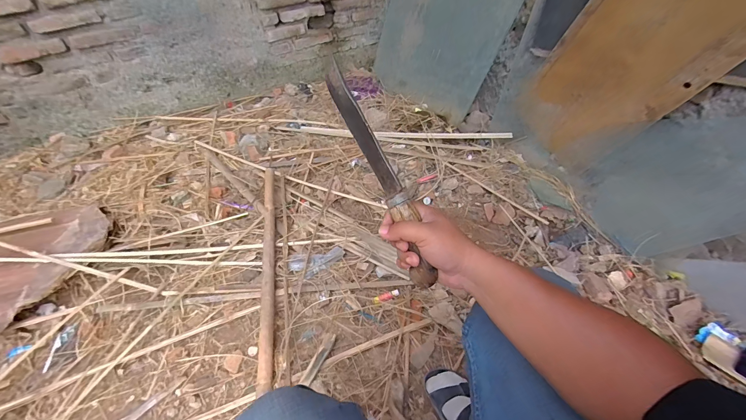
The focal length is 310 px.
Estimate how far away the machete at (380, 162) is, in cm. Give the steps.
Edge pixels: (331, 56), (432, 285)
Physical span ≈ 32.7 cm
Span in the image = √((432 - 331)² + (285 - 56)²) = 250 px
Distance = focal length × physical span / span in the image = 310 × 32.7 / 250 = 40.5 cm
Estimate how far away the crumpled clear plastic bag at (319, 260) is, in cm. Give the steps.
Edge pixels: (287, 265), (344, 253)
Physical span ≈ 18.0 cm
Span in the image = √((344 - 287)² + (265 - 253)²) = 58 px
Distance = focal length × physical span / span in the image = 310 × 18.0 / 58 = 96.2 cm
